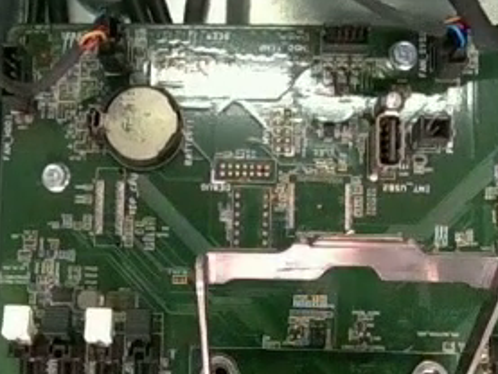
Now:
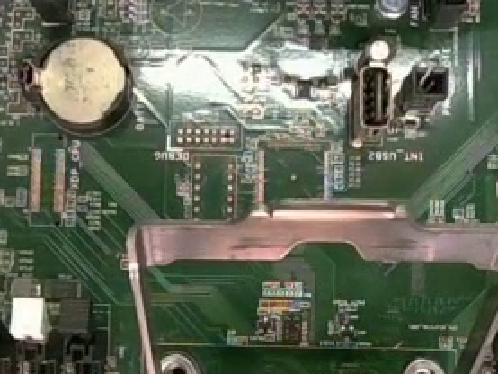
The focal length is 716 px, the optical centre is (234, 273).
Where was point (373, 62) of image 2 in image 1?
[387, 110]
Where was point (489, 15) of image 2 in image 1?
[487, 67]
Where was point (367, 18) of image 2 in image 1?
[382, 70]
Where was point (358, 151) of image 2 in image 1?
[374, 184]
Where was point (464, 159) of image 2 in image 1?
[465, 191]
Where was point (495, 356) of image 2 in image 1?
[490, 359]
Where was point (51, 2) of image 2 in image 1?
[115, 58]
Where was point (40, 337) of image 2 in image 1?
[108, 341]
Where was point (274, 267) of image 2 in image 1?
[304, 283]
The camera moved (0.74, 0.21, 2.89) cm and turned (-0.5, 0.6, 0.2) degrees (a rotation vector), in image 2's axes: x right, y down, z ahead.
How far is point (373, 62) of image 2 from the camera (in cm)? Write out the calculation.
Match in image 1: (387, 110)
Lens distortion: small
With the camera's turn undone = (387, 110) rotated by (0.5, -0.6, -0.2) degrees = (379, 103)
Disparity in y = 103 - 62 = 41 px
Pixels from centre = 103 - 273 = -170 px
Depth = (focal length * move down - pixels from centre * move ahead) / disparity = (716 * 0.21 - (-170) * 2.89) / 41 = (150.36 - (-491.3)) / 41 = 641.66 / 41 = 15.7 cm
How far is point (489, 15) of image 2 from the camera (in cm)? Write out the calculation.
Match in image 1: (487, 67)
Lens distortion: small
With the camera's turn undone = (487, 67) rotated by (0.5, -0.6, -0.2) degrees = (479, 60)
Disparity in y = 60 - 15 = 45 px
Pixels from centre = 60 - 273 = -213 px
Depth = (focal length * move down - pixels from centre * move ahead) / disparity = (716 * 0.21 - (-213) * 2.89) / 45 = (150.36 - (-615.57)) / 45 = 765.93 / 45 = 17.0 cm
